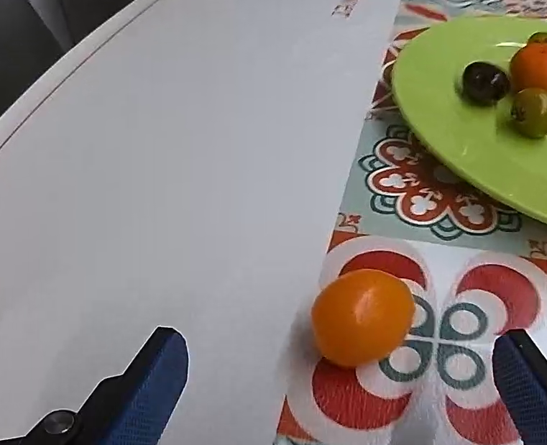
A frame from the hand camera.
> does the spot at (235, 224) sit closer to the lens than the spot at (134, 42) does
Yes.
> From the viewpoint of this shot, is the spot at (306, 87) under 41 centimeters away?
Yes.
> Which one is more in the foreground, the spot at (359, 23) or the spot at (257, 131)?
The spot at (257, 131) is nearer.
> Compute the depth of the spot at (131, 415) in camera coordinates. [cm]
Roughly 8.3 centimeters.
